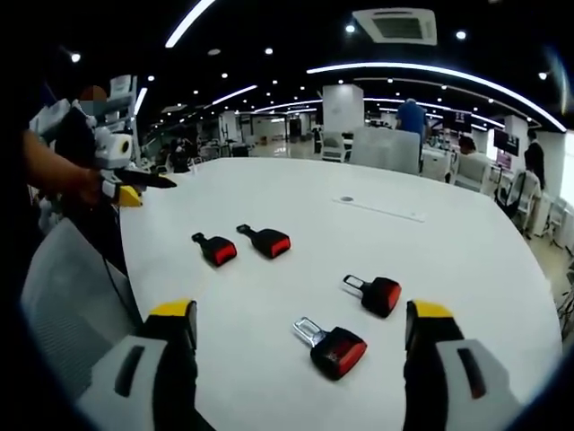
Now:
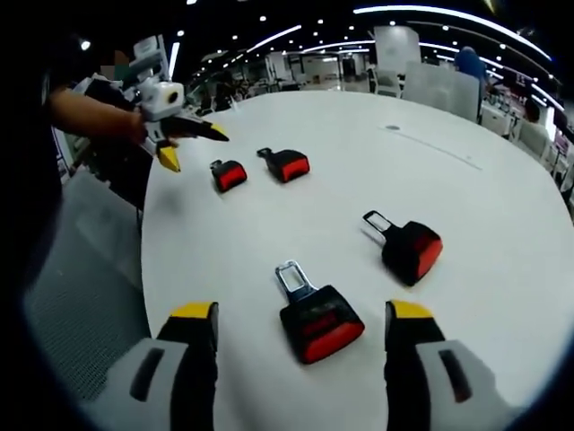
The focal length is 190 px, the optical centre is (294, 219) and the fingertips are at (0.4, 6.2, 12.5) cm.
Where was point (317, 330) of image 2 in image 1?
[341, 353]
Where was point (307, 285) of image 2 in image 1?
[320, 330]
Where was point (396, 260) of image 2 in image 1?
[373, 304]
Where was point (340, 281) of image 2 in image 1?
[339, 324]
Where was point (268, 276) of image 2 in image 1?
[286, 330]
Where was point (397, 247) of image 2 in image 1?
[372, 295]
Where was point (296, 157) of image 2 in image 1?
[280, 237]
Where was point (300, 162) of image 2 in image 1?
[284, 241]
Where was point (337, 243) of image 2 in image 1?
[328, 300]
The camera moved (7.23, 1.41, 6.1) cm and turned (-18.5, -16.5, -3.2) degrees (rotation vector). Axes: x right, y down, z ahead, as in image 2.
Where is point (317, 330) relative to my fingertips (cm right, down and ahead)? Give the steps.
Match in image 1: (341, 353)
Lens distortion: too large to triangulate
Depth by eye ≈ 10.5 cm
Right of the camera ≈ 1.5 cm
Down from the camera ≈ 7.0 cm
Offset = (right, down, depth) - fingertips = (1.5, 7.0, 10.5) - (0.4, 6.2, 12.5) = (1.1, 0.8, -2.0) cm
Between the fingers? yes
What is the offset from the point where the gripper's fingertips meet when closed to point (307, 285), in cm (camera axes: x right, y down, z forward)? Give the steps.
Match in image 1: (320, 330)
Lens distortion: large, but it has little effect on this depth
Without the rotation = (320, 330) rotated by (18.5, 16.5, 3.2) degrees = (368, 266)
Shift in x = 368 - 307 = 61 px
Pixels from centre = 368 - 294 = 74 px
Depth = (focal length * move right - pixels from centre * move ahead) / shift = (190 * 7.23 - 74 * 6.1) / 61 = (1373.7 - 451.4) / 61 = 922.3 / 61 = 15.1 cm
Right of the camera ≈ 1.1 cm
Down from the camera ≈ 5.4 cm
Offset = (right, down, depth) - fingertips = (1.1, 5.4, 15.1) - (0.4, 6.2, 12.5) = (0.7, -0.8, 2.6) cm
Between the fingers? no
